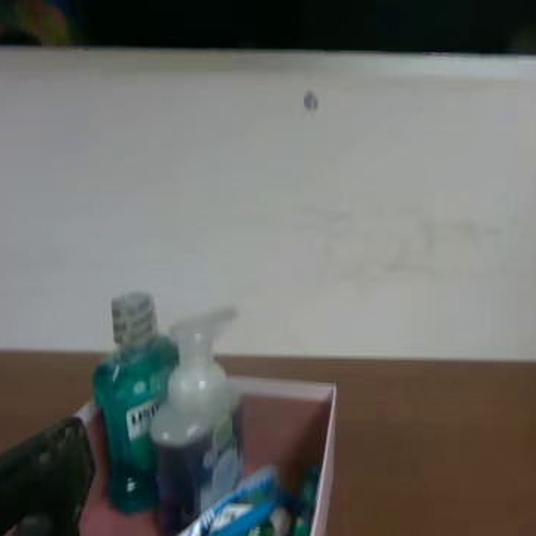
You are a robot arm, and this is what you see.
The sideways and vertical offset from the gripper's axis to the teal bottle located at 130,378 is 0.15 metres to the left and 0.16 metres down.
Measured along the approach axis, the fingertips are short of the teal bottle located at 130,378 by 0.22 metres.
